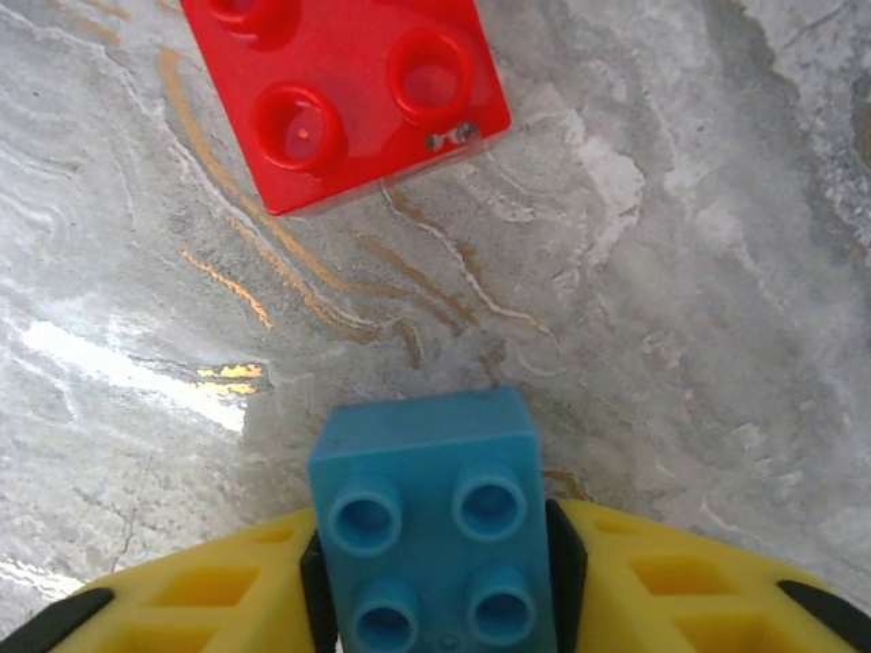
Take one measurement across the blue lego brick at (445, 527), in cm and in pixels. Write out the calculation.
True size ≈ 3.2 cm
Edges: (322, 540), (544, 518)
Apparent size = √((544 − 322)² + (540 − 518)²) = 223 px
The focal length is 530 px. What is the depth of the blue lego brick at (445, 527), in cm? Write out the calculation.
Depth = focal length × true size ÷ apparent size = 530 × 3.2 ÷ 223 = 7.6 cm
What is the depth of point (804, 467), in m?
0.092
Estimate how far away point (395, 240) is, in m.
0.084
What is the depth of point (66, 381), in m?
0.088
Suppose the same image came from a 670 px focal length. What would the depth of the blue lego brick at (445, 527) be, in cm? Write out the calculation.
Depth = focal length × true size ÷ apparent size = 670 × 3.2 ÷ 223 = 9.6 cm
